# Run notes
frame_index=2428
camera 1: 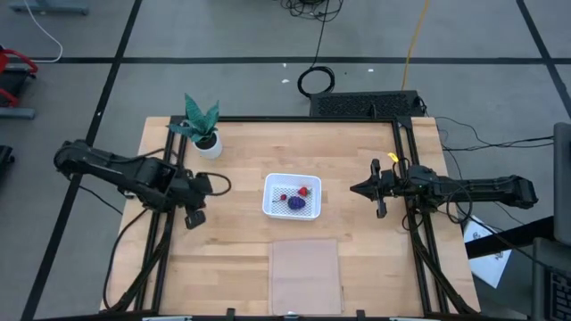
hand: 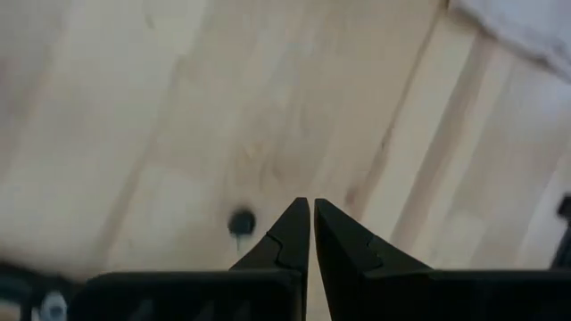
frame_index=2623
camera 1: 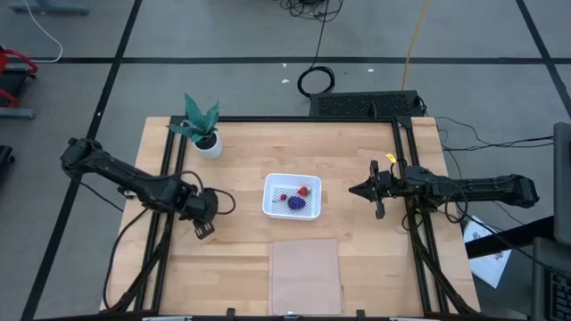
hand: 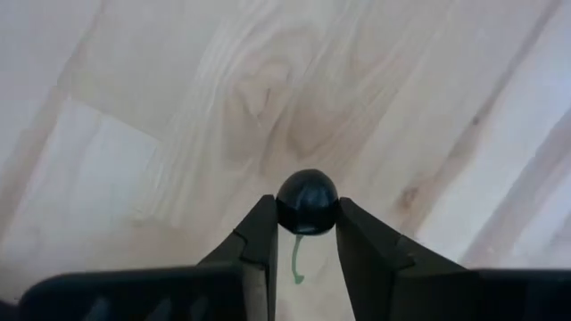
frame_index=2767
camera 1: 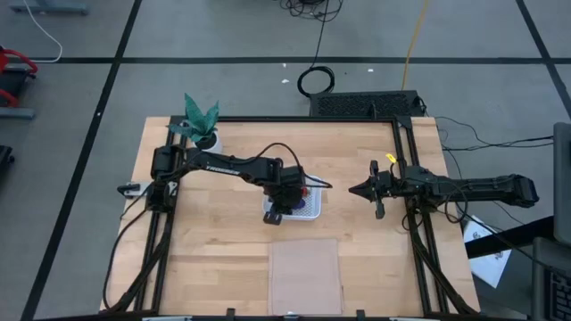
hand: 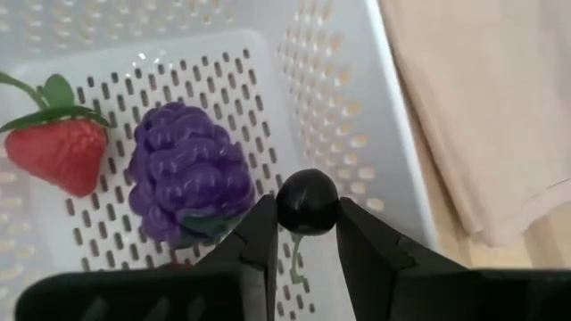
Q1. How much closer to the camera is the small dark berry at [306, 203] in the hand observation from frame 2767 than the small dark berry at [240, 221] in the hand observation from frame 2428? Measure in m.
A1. 0.168

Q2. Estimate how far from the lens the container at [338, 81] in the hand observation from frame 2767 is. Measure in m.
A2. 0.097

